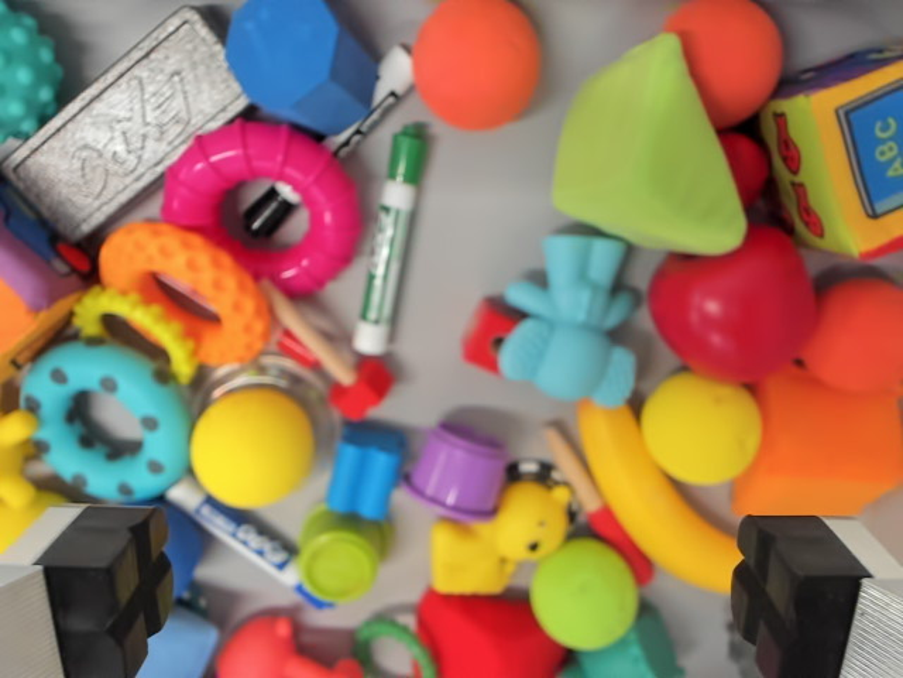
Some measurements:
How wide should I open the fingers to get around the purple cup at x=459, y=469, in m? About 0.05 m.
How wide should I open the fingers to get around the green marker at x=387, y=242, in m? About 0.02 m.
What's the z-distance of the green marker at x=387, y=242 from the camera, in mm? About 377 mm.
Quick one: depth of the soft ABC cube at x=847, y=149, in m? About 0.32 m.
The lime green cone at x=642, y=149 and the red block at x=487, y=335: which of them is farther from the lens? The red block.
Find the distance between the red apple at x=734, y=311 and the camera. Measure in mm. About 342 mm.
